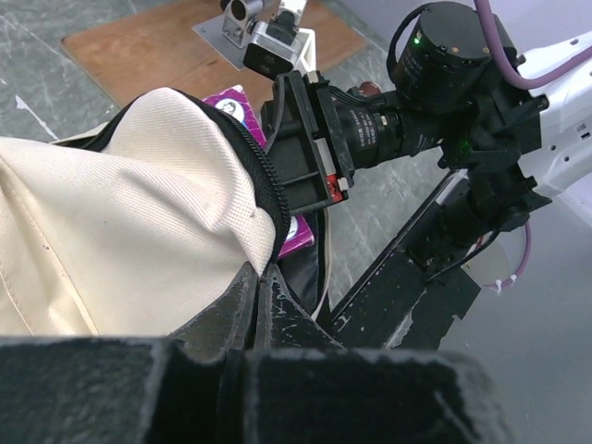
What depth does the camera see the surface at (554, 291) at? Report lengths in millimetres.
~610 mm
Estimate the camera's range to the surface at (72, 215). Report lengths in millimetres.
~185 mm
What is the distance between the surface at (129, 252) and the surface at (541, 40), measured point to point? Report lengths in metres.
~0.724 m
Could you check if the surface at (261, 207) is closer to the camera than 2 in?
No
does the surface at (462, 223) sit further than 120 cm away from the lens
No
